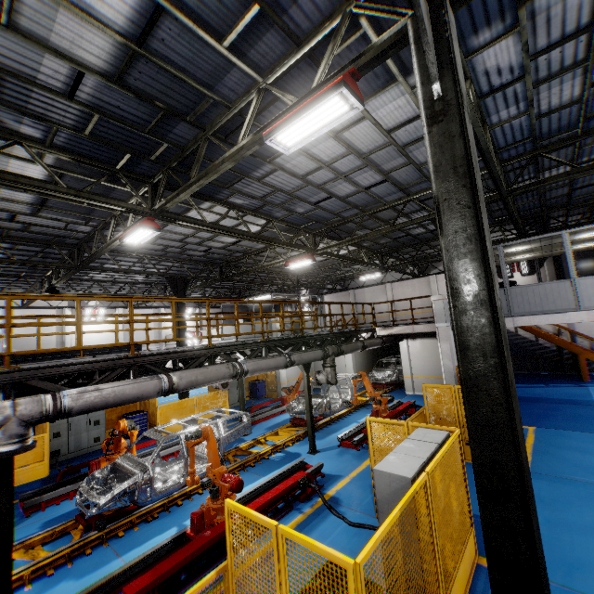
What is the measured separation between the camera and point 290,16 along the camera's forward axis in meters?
4.54

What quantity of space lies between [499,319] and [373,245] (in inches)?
616

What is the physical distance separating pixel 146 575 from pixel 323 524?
3637mm

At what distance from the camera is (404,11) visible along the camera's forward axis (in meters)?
3.80

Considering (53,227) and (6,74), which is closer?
(6,74)

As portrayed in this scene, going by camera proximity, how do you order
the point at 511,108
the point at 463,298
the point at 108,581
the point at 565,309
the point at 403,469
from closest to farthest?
1. the point at 463,298
2. the point at 403,469
3. the point at 108,581
4. the point at 511,108
5. the point at 565,309

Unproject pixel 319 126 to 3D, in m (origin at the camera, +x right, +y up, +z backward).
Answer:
(0.37, 2.80, -4.88)

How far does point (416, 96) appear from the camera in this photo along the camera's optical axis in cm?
636

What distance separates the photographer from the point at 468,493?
5578mm

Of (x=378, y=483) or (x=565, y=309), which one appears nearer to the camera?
(x=378, y=483)

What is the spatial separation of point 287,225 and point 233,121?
6545 millimetres

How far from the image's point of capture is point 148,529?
23.5ft

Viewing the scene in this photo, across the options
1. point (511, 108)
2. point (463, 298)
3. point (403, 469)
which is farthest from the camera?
point (511, 108)

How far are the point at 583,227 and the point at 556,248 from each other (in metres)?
3.56

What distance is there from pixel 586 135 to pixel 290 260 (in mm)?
11131

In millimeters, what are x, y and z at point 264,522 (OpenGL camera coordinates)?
(-375, -2645, -3477)

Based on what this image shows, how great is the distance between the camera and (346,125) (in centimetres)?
714

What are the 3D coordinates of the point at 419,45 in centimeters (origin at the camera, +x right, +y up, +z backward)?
(144, 297, -350)

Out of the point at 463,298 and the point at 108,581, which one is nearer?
the point at 463,298

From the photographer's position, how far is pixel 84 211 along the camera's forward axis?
10305 mm

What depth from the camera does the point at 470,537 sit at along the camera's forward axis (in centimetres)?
527

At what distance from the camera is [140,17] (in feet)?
14.3

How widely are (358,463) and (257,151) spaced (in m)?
9.84
